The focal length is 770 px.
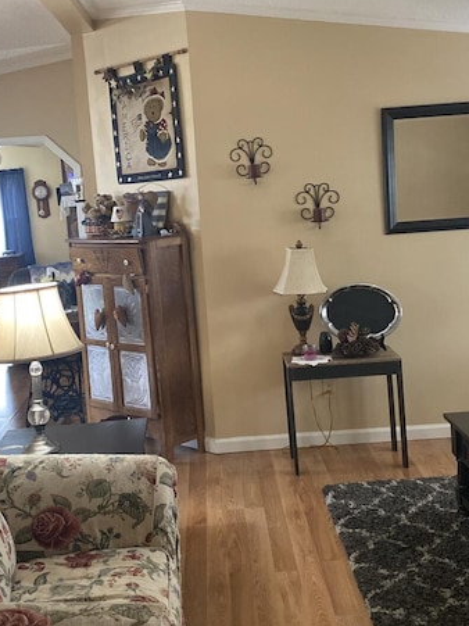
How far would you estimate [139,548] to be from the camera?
248cm

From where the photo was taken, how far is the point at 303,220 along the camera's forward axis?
4.50 m

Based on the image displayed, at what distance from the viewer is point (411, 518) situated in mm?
3588

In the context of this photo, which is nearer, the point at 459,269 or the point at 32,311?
the point at 32,311

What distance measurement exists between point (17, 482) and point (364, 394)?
2.63 metres

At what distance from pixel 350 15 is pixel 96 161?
5.82 ft

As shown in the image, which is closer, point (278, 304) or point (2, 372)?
point (278, 304)

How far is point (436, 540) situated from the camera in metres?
3.37

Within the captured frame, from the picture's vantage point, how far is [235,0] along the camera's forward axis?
414cm

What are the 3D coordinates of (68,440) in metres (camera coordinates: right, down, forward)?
(-0.69, 0.52, 3.17)

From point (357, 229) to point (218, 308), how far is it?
94 centimetres

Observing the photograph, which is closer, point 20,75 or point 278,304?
point 278,304

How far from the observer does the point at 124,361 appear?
4.47m

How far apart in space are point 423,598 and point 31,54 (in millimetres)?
4577

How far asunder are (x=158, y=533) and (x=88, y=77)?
317 cm

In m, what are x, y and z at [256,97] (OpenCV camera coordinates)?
(0.12, -1.24, 4.38)

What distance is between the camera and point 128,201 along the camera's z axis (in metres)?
4.50

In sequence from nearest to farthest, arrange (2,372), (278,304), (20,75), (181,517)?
(181,517)
(278,304)
(20,75)
(2,372)

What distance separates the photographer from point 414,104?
445 cm

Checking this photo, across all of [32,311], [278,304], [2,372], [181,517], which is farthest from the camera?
[2,372]

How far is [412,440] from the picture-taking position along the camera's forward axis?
4.72 meters

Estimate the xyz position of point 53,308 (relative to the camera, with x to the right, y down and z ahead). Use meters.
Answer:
(-0.67, -0.02, 2.80)

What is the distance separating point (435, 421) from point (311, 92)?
211 cm
